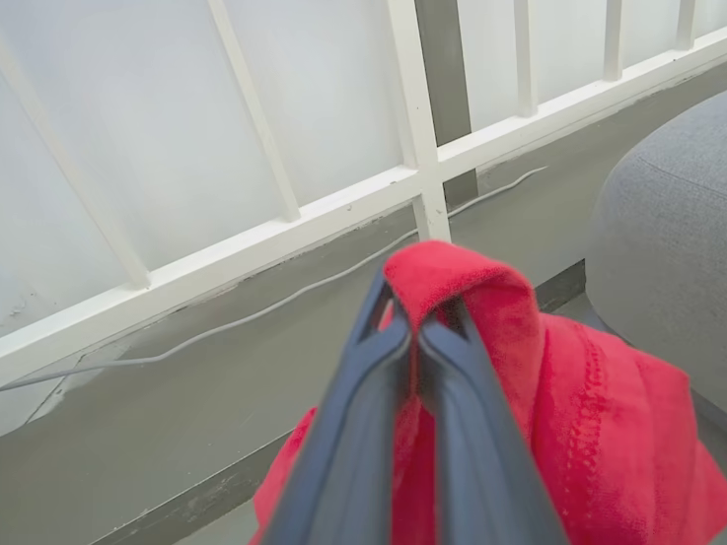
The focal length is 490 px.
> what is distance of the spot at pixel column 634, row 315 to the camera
It's about 52.1 centimeters away.
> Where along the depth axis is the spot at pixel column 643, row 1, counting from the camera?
Roughly 89.3 centimeters from the viewpoint.
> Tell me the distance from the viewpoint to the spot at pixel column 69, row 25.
Maybe 63.0 centimeters.
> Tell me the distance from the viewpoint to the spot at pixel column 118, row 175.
Somewhere near 75.1 centimeters.
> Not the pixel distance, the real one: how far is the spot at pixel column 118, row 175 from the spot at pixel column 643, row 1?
Close to 103.0 centimeters.
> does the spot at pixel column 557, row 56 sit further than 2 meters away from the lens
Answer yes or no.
No.
